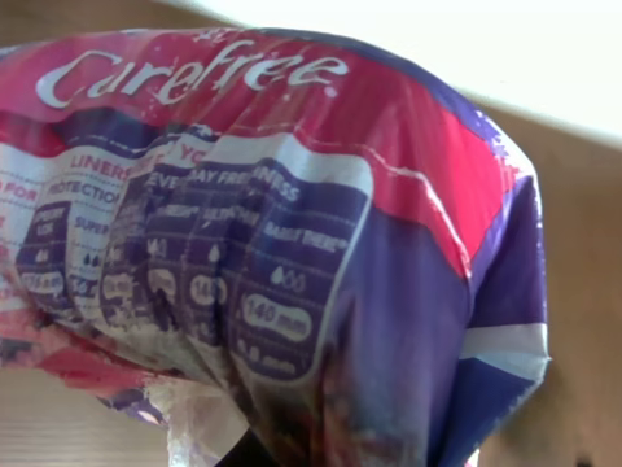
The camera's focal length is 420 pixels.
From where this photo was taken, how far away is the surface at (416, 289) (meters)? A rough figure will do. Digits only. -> 0.06
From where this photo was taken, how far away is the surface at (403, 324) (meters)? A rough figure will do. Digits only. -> 0.06
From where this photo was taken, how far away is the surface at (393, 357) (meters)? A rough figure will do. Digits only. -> 0.06
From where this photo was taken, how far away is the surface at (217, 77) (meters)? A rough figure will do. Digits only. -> 0.08
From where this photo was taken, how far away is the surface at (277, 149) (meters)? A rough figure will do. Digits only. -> 0.07
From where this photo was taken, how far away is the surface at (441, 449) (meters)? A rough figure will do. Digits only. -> 0.06
